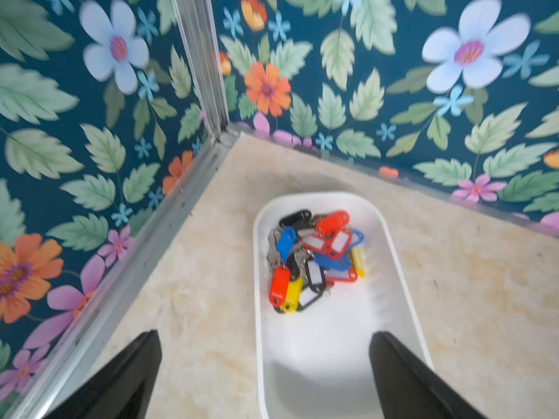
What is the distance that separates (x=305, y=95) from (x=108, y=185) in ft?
1.048

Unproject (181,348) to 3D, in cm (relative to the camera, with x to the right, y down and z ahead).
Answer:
(-12.1, 16.1, 28.4)

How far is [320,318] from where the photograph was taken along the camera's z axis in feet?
0.990

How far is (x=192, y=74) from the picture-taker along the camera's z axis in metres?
0.390

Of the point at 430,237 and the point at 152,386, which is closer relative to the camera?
the point at 152,386

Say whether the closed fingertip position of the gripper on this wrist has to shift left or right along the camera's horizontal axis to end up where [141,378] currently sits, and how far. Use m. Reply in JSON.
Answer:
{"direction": "left", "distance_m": 0.044}

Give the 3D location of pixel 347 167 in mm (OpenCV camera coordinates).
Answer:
(121, -70, 426)

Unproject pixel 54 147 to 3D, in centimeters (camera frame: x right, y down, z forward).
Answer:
(-24.6, -6.4, 24.8)

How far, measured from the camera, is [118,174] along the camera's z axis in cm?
32.9

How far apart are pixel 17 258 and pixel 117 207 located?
0.119 m

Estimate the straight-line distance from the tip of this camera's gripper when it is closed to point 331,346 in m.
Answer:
0.229

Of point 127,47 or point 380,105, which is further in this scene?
point 380,105

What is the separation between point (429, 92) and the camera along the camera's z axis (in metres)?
0.306

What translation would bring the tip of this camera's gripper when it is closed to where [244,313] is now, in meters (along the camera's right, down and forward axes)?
(-0.043, 0.076, 0.208)

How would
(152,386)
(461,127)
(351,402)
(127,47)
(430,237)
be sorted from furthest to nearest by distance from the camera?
(430,237), (461,127), (127,47), (351,402), (152,386)

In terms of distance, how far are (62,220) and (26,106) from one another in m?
0.124

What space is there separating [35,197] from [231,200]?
0.764ft

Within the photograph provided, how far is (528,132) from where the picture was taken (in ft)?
0.983

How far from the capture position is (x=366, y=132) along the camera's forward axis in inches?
15.06

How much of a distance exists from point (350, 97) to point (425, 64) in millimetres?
96

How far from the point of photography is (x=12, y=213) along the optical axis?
0.230 metres

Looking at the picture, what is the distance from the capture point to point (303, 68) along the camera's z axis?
0.349 meters

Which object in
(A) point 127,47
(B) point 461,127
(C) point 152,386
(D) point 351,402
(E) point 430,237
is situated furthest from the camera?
(E) point 430,237

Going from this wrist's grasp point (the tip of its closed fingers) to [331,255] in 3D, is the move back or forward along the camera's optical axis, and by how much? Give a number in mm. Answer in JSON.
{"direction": "forward", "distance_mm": 212}

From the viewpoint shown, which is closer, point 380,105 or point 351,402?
point 351,402

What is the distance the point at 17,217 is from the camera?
0.772 feet

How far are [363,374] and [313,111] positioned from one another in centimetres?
35.6
